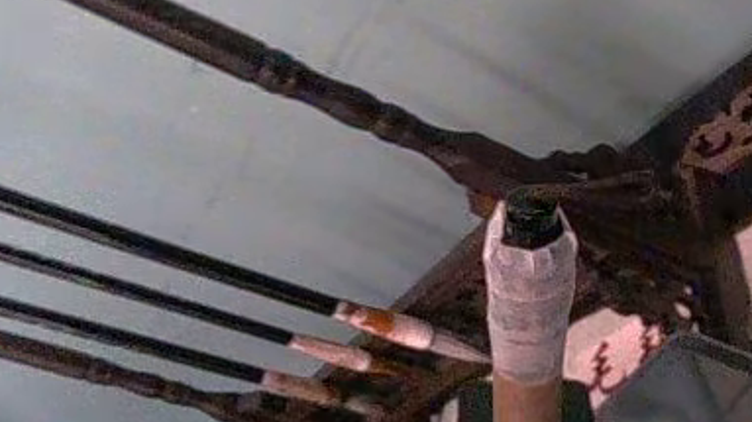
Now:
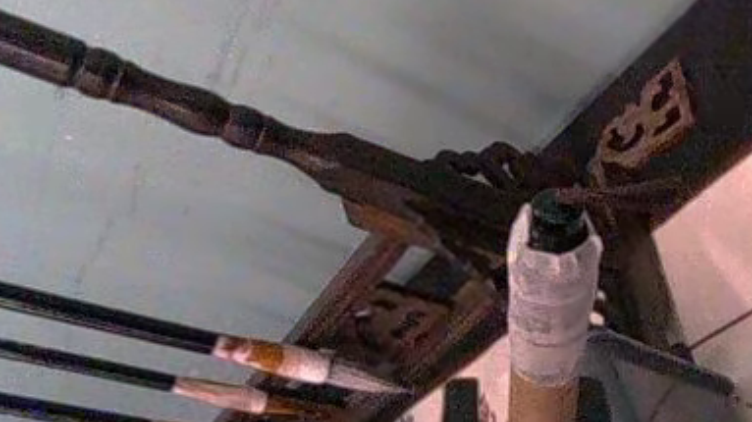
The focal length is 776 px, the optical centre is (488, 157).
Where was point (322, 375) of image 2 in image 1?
[426, 342]
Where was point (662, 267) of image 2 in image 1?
[744, 269]
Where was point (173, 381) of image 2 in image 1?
[291, 337]
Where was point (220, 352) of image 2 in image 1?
[340, 315]
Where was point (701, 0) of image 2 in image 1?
out of view
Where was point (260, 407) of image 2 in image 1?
[364, 366]
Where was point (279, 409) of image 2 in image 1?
[381, 369]
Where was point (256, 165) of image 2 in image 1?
[360, 144]
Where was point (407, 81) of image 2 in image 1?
[509, 77]
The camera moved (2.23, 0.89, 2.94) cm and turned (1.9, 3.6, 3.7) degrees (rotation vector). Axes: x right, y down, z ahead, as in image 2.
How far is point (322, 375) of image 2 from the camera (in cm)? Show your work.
In image 1: (426, 342)
Lens distortion: small
Without the rotation = (426, 342) rotated by (-1.9, -3.6, -3.7) degrees = (389, 376)
Parallax in x = 389 - 322 = 67 px
Pixels from centre = 389 - 488 = -99 px
Depth = (focal length * move right - pixels from centre * move ahead) / parallax = (776 * 2.23 - (-99) * 2.94) / 67 = (1730.48 - (-291.06)) / 67 = 2021.54 / 67 = 30.2 cm
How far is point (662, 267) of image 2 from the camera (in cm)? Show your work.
In image 1: (744, 269)
Lens distortion: small
Without the rotation = (744, 269) rotated by (-1.9, -3.6, -3.7) degrees = (699, 278)
Parallax in x = 699 - 662 = 37 px
Pixels from centre = 699 - 488 = 211 px
Depth = (focal length * move right - pixels from centre * move ahead) / parallax = (776 * 2.23 - 211 * 2.94) / 37 = (1730.48 - 620.34) / 37 = 1110.14 / 37 = 30.0 cm
